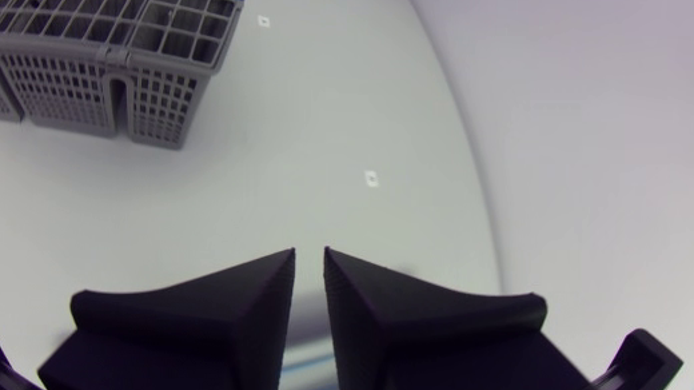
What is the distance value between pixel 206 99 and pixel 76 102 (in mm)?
127

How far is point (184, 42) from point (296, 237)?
0.190m

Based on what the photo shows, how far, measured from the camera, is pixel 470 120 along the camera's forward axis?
52.6 cm

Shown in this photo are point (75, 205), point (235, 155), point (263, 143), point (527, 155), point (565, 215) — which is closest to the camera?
point (75, 205)

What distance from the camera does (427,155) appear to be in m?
0.428

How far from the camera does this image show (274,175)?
27.6cm

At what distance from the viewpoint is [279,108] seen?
29.7 centimetres

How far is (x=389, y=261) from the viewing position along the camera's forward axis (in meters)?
0.334

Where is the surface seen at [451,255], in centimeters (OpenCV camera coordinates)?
(14.9, 8.6, 40.6)

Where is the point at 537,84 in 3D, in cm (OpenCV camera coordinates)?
(32.1, -17.3, 40.8)

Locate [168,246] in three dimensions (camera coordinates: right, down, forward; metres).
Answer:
(-0.136, 0.042, 0.204)

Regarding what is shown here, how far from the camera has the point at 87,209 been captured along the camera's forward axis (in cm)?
16.8

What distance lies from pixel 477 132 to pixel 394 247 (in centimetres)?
30.8

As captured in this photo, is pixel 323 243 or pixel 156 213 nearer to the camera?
pixel 156 213

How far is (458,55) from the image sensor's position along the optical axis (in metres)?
0.524

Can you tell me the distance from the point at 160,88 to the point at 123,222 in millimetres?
111

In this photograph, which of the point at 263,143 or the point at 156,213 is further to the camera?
the point at 263,143

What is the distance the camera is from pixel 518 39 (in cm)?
41.6

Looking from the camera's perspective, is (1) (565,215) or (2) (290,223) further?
(1) (565,215)

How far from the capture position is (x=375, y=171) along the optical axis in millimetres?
355

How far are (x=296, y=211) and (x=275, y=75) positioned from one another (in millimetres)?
150

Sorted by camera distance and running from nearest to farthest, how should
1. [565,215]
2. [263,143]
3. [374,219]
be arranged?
[263,143]
[374,219]
[565,215]

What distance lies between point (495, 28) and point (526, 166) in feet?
0.826
